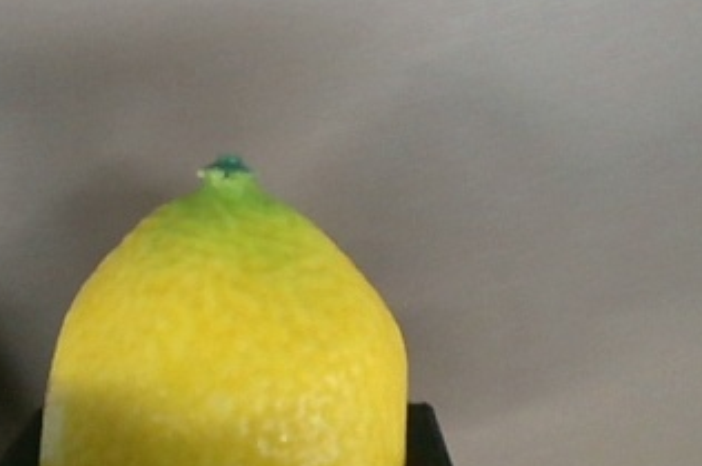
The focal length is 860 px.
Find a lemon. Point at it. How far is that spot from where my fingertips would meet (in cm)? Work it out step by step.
Where the fingertips would meet: at (232, 438), depth ≈ 16.4 cm
Lemon: at (227, 404), depth ≈ 11.9 cm
Ahead = object depth - fingertip depth = 11.9 - 16.4 = -4.5 cm
Right of the fingertips ≈ 0.2 cm
Down from the fingertips ≈ -2.1 cm
Distance = √(ahead² + right² + down²) = √((-4.5)² + 0.2² + (-2.1)²) = 5.0 cm
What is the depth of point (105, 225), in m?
0.211
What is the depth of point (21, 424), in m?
0.220
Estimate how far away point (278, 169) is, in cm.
20.9
